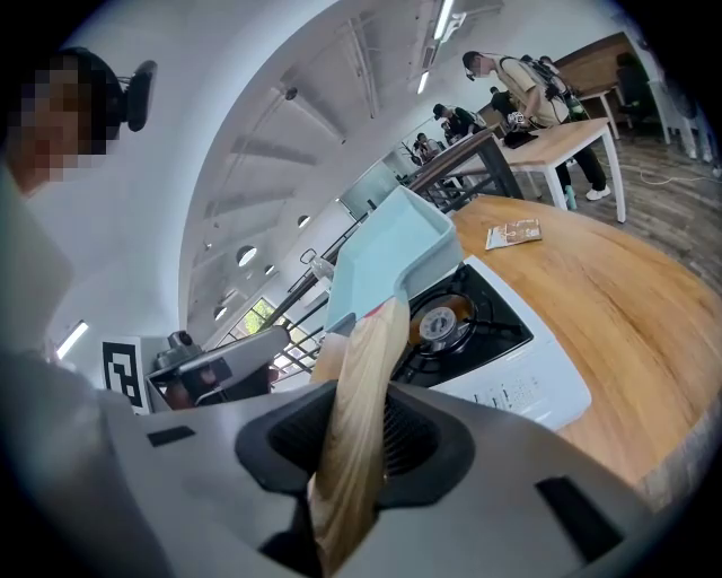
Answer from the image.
Query: I'd like the distance from the camera to the pan at (389, 262). In m, please. Roughly is fine. Leave out the unit.
Result: 0.20
Query: The small packet at (514, 234) — depth in m? Roughly is fine. Leave out the unit.
Result: 0.33
Query: what depth is pixel (492, 403) at
In m, please. Roughly is fine. Leave out the unit.
Result: 0.13
